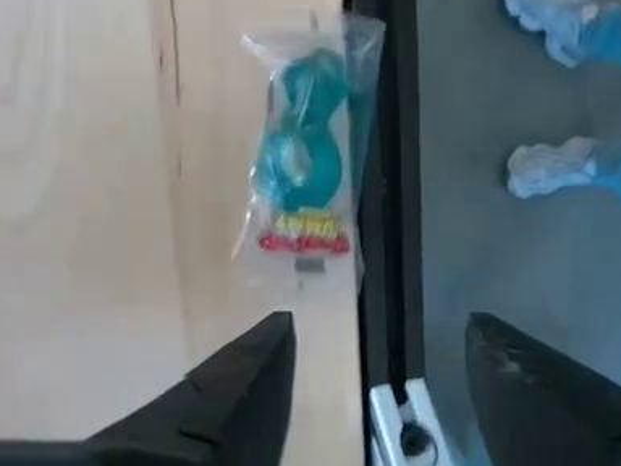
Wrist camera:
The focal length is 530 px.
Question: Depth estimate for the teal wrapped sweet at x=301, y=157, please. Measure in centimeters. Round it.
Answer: 15 centimeters

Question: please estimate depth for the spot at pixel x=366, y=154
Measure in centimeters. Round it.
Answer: 16 centimeters

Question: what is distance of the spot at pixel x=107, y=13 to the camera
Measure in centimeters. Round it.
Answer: 14 centimeters

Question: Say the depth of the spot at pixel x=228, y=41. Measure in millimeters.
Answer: 144 millimeters

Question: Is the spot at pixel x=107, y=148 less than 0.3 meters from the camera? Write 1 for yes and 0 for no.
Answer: 1

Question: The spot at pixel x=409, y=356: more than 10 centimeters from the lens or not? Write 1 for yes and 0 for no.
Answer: 1

